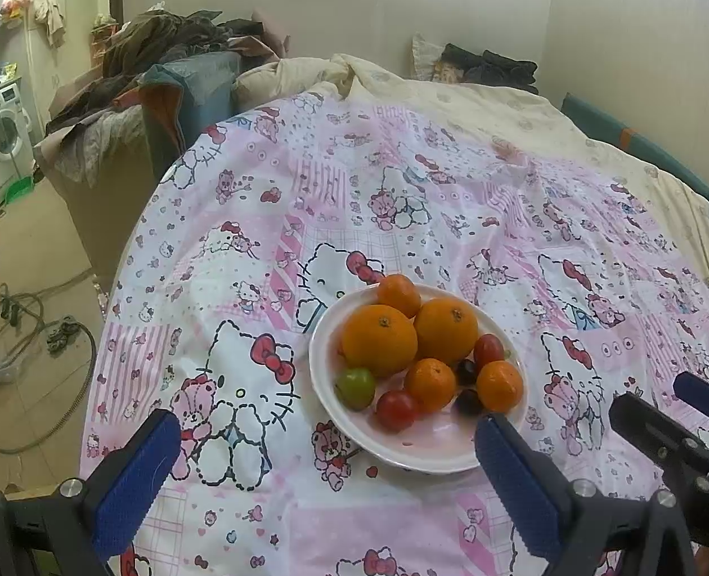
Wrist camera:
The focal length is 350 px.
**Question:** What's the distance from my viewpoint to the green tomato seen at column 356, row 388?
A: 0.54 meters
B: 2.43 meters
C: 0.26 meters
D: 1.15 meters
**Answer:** C

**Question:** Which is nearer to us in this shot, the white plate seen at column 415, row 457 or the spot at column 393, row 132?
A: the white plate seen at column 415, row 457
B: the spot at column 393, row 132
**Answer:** A

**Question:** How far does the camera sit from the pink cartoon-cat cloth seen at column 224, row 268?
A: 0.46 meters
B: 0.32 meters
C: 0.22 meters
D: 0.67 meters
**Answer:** B

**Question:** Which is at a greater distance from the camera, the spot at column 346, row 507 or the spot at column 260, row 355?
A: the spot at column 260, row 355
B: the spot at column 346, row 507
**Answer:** A

